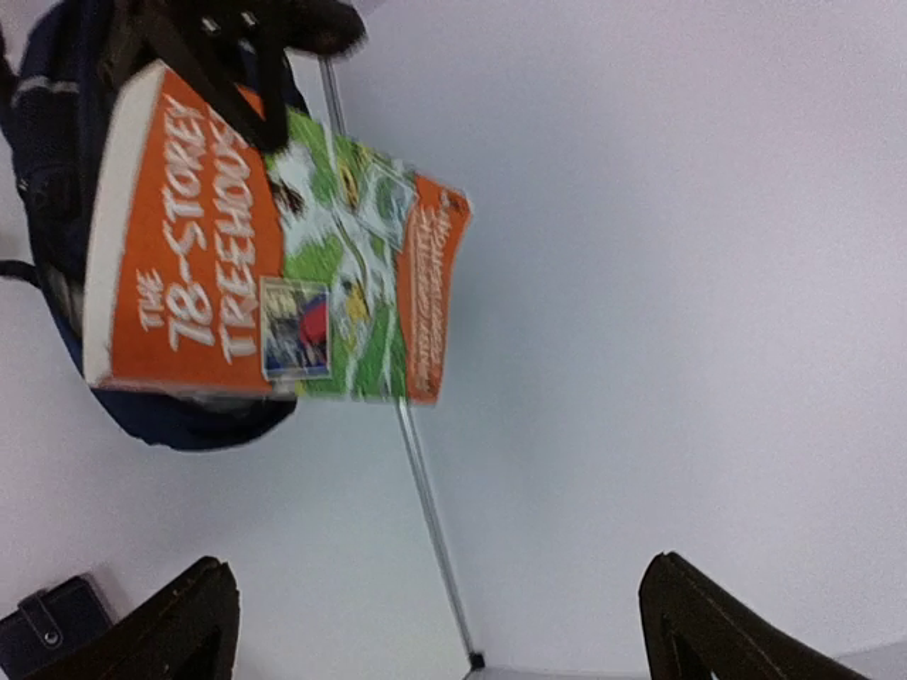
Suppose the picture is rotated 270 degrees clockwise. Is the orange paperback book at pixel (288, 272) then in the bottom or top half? bottom
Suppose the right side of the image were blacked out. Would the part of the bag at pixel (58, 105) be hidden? no
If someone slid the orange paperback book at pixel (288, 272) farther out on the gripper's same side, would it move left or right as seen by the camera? left
